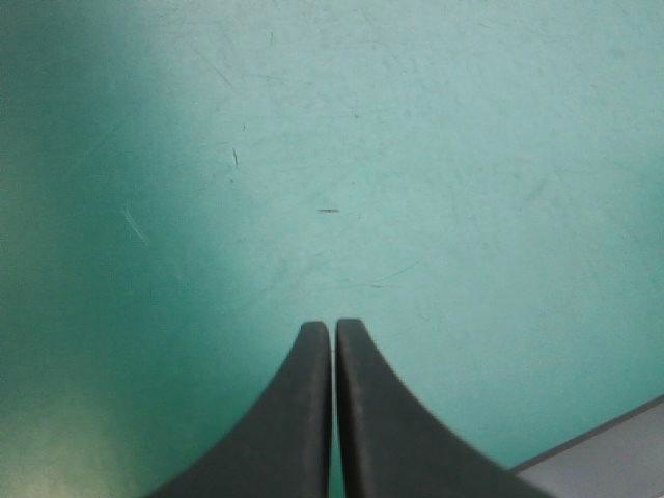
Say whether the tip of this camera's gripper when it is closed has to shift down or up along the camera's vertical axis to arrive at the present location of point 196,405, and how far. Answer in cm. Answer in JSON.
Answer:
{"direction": "down", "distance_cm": 4.1}

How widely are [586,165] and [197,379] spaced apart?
7.95 inches

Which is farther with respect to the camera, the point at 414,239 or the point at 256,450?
the point at 414,239

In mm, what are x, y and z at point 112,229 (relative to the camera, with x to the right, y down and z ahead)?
(-93, 3, 222)

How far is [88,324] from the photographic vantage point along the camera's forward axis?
210 mm

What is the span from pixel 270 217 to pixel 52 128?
10.6 cm

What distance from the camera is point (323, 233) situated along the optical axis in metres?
0.228

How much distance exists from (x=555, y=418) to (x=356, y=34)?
198 millimetres

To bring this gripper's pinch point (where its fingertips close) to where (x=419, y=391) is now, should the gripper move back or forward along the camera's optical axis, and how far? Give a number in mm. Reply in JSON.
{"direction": "forward", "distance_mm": 93}

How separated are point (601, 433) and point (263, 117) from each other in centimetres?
20.0

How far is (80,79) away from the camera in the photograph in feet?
0.791

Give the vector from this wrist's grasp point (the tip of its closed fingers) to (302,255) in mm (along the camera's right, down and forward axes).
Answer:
(-13, -17, 105)

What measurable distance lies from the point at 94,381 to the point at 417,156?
0.168 m

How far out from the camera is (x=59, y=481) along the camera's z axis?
0.635 feet

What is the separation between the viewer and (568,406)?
21.5 centimetres

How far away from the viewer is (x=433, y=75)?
0.256 m

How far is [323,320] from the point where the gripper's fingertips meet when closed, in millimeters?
98

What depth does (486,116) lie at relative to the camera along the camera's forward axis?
25.1 centimetres

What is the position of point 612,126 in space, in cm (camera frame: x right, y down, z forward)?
(14.0, -4.8, 25.5)

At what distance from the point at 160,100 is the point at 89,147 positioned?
3.8 centimetres

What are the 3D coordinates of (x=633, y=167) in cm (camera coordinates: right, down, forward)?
(14.7, -2.7, 24.9)

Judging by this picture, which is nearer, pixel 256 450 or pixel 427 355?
pixel 256 450

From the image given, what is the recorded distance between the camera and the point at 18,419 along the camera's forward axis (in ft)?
0.651

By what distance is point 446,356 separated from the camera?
0.713ft

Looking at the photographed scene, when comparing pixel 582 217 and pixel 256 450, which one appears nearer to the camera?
pixel 256 450
